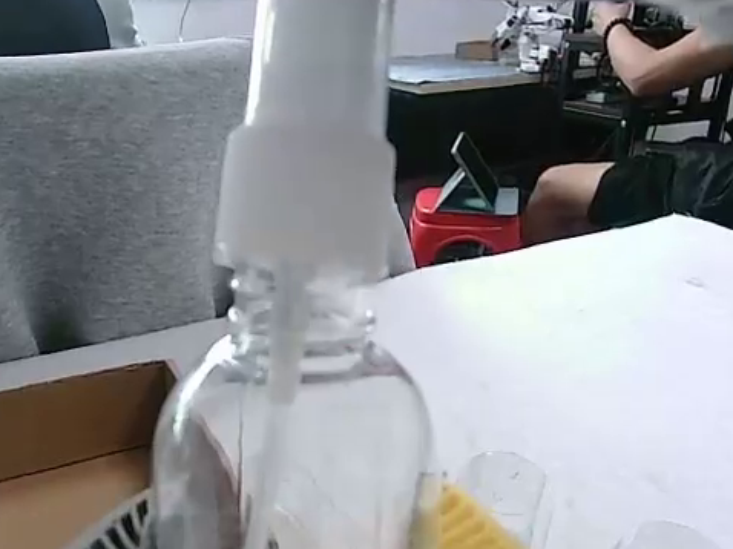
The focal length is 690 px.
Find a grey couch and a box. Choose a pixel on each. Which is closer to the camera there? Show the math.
Grey couch: at (42, 184), depth ≈ 40.1 cm
Box: at (62, 445), depth ≈ 36.2 cm
Depths: 36.2 < 40.1
Answer: box
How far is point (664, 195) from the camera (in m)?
1.287
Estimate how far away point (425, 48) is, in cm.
213.5
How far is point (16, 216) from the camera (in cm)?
40.7
